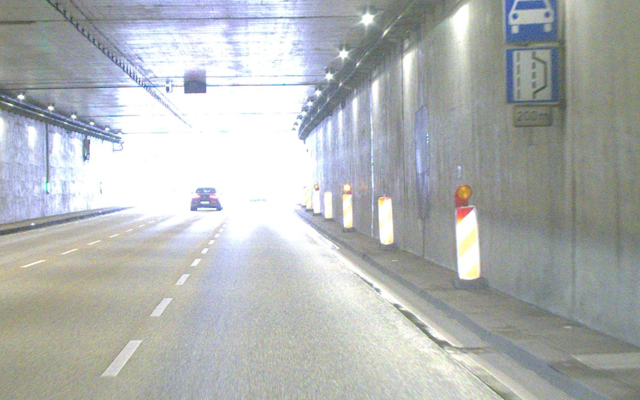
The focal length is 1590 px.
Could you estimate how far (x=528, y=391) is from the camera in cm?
1219

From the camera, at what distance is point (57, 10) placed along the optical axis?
31970mm

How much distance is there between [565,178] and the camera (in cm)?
1750

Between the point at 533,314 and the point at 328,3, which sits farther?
the point at 328,3

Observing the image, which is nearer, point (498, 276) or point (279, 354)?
point (279, 354)

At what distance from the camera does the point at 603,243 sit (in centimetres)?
1548

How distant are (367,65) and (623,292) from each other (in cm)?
3036

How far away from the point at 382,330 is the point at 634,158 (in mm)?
4392

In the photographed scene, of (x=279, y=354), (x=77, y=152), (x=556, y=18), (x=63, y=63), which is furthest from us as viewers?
(x=77, y=152)

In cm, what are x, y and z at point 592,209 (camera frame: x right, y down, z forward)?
(273, 10, 1599)

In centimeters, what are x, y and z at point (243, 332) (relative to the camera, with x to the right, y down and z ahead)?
(-82, 142, 1704)

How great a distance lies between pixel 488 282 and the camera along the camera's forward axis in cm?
2185

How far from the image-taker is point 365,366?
1401 centimetres

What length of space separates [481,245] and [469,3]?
16.1ft

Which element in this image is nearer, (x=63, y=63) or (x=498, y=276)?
(x=498, y=276)

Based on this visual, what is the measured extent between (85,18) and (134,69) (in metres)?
14.8

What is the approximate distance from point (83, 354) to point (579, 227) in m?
5.34

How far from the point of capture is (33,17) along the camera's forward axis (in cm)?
3304

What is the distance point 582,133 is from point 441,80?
13.3 m

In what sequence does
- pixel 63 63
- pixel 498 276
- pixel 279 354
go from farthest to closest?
pixel 63 63 → pixel 498 276 → pixel 279 354

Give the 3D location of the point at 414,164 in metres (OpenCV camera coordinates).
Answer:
(2.09, -0.77, 35.08)

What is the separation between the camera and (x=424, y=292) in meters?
23.2

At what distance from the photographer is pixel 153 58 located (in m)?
44.3
